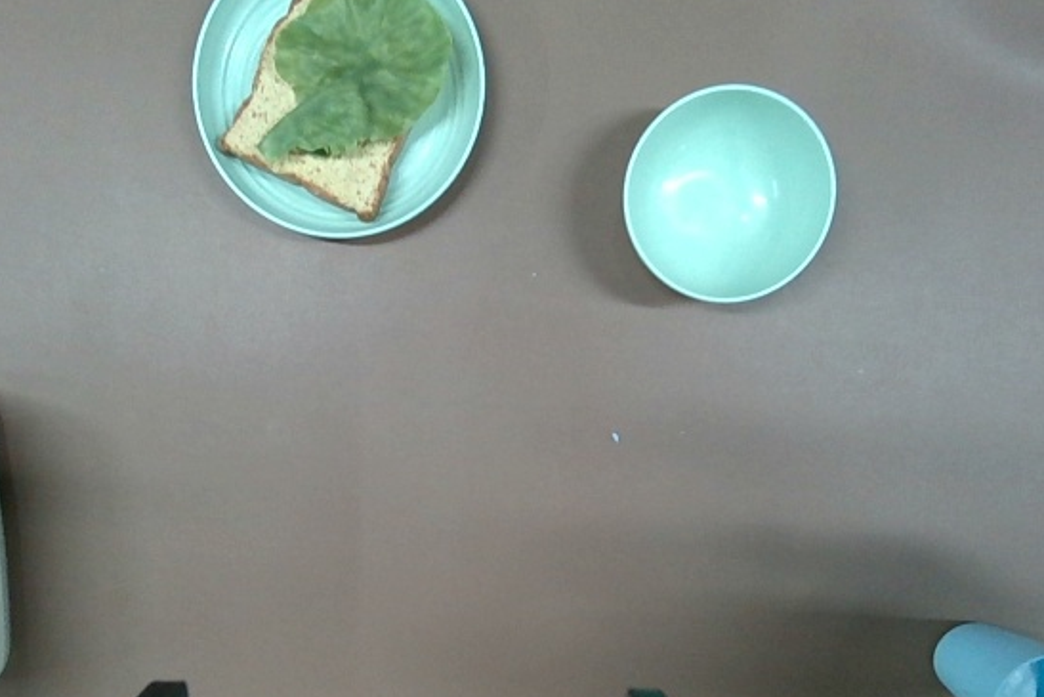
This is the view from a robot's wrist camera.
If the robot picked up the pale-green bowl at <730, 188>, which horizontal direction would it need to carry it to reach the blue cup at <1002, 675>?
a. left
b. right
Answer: b.
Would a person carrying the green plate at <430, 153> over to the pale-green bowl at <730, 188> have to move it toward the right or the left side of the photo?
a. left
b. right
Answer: b.
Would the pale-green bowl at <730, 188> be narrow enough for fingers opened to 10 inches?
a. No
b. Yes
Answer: b.
